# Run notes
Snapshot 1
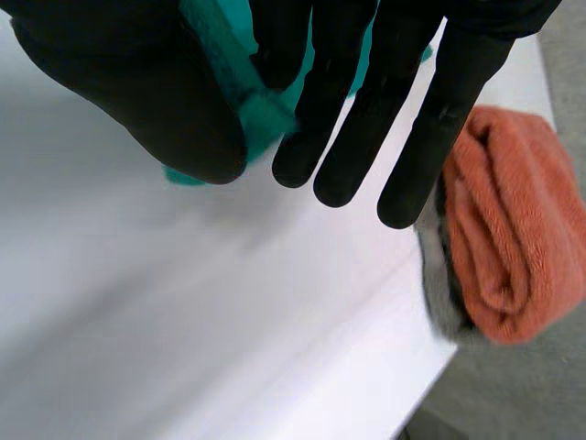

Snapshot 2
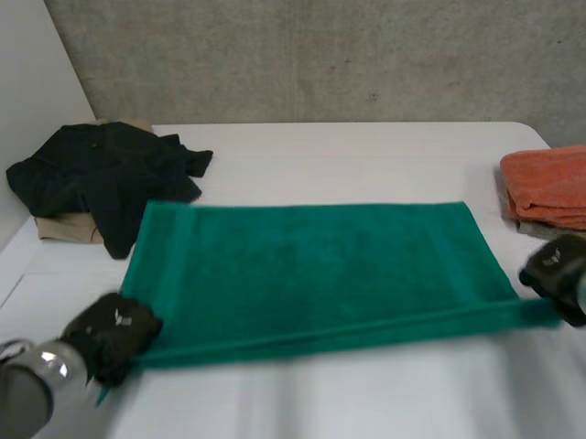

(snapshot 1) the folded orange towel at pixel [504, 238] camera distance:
273 millimeters
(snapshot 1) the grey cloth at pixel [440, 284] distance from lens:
327 millimeters
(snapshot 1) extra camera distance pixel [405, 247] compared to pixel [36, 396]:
171 millimeters
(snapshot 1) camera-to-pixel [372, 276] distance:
299 millimeters
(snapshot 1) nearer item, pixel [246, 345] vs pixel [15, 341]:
pixel [15, 341]
